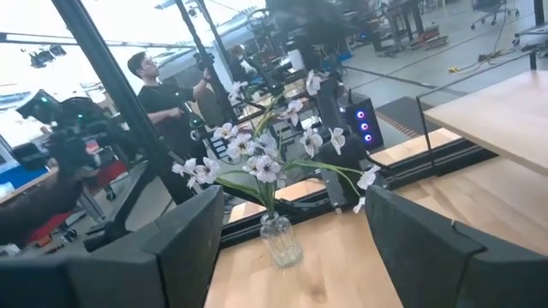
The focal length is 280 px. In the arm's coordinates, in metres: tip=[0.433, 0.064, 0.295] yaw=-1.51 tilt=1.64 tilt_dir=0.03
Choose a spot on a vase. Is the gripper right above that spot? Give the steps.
Vase: pixel (278, 238)
Going straight down, the gripper lands: below the picture
Error right in the picture ≈ -0.105 m
Error up in the picture ≈ 0.353 m
Picture right, in the arm's axes = (cos(yaw), sin(yaw)) = (cos(-1.51), sin(-1.51)) = (0.061, -0.998)
Picture up, in the arm's axes = (-sin(yaw), cos(yaw)) = (0.998, 0.061)
Move = error right · picture right + error up · picture up = -0.105 · (0.061, -0.998) + 0.353 · (0.998, 0.061) = (0.346, 0.126) m
Target = tip + move = (0.433, 0.064) + (0.346, 0.126) = (0.779, 0.190) m
Distance to move = √(0.346² + 0.126²) = 0.368 m
Lined up (within 0.02 m)? 0.368 ≥ 0.02, so no
